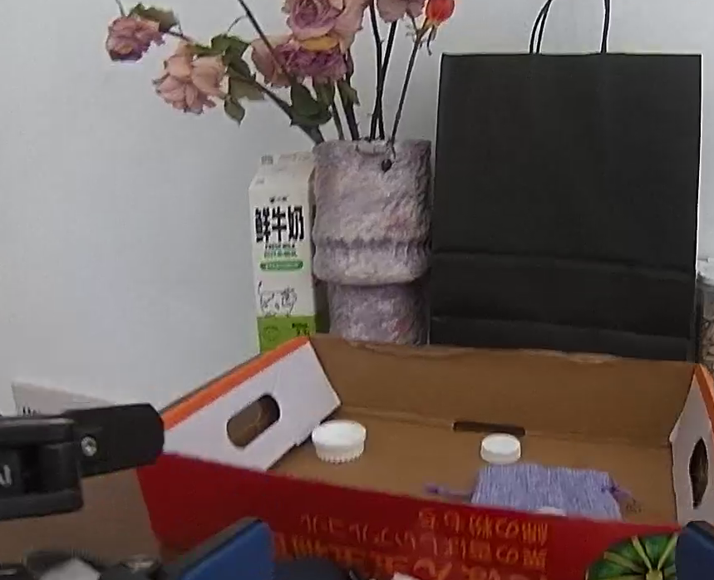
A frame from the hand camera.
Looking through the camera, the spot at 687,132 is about 17.9 in away.
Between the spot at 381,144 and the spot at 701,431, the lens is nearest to the spot at 701,431.
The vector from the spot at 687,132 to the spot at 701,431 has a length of 10.5 in.
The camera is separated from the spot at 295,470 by 16.7 in.
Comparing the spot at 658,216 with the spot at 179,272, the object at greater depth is the spot at 179,272.
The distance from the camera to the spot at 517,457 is 16.4 in.
